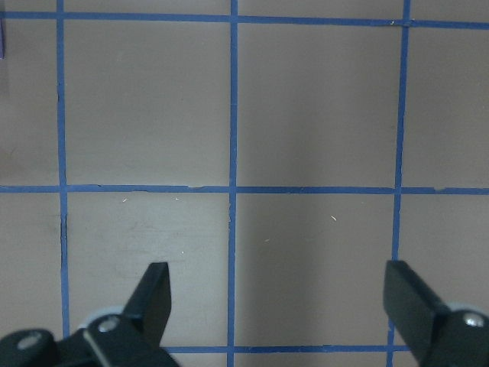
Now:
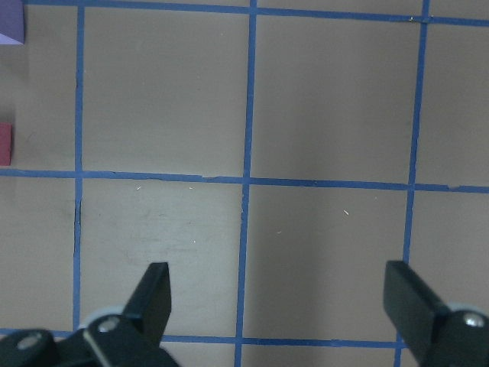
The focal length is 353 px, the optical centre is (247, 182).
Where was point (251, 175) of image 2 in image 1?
[238, 184]
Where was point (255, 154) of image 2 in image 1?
[241, 162]
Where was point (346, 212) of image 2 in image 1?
[334, 218]
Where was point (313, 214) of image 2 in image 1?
[301, 221]
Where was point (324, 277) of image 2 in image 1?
[313, 284]
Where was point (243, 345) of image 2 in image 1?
[235, 354]
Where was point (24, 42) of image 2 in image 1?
[3, 56]
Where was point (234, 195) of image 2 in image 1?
[221, 204]
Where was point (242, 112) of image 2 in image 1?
[226, 121]
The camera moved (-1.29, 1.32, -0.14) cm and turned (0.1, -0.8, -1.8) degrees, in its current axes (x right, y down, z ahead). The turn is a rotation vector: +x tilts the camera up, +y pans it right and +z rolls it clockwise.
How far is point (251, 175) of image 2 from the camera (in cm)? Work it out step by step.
In image 1: (238, 184)
Lens distortion: small
With the camera's turn undone = (238, 184) rotated by (-0.1, 0.8, 1.8) degrees = (243, 184)
Shift in y = 184 - 175 = 9 px, too small to triangulate
Depth ~ 50.9 cm
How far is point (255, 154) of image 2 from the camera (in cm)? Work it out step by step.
In image 1: (241, 162)
Lens distortion: small
With the camera's turn undone = (241, 162) rotated by (-0.1, 0.8, 1.8) degrees = (247, 163)
Shift in y = 163 - 154 = 9 px, too small to triangulate
Depth ~ 50.9 cm
